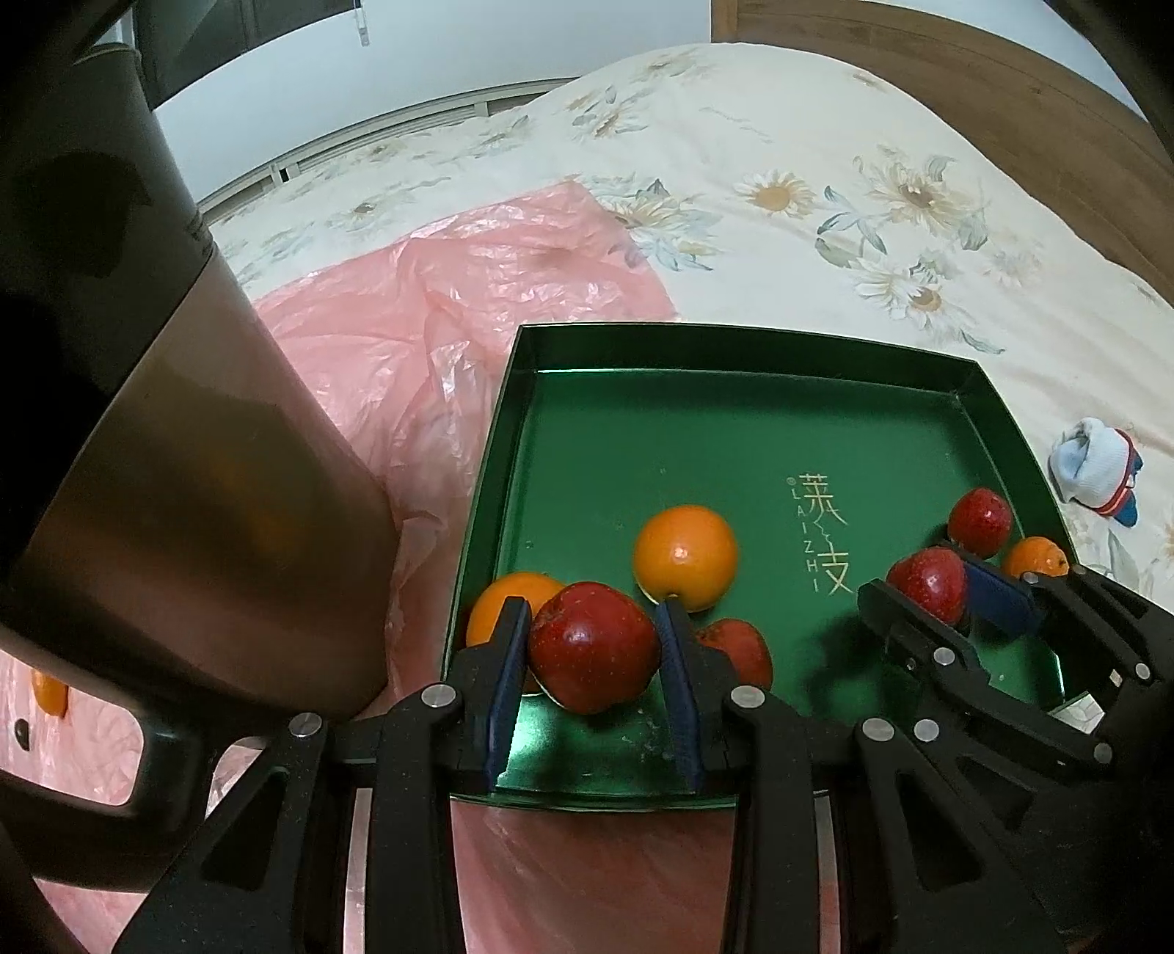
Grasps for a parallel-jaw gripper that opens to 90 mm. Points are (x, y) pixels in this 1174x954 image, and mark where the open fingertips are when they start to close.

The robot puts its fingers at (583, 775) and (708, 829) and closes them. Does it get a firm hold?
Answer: No

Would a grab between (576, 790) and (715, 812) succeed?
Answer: No

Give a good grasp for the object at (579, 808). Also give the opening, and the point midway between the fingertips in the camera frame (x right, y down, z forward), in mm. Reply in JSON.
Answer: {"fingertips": [[617, 840], [621, 768]], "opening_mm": 25, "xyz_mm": [9, 98, 118]}

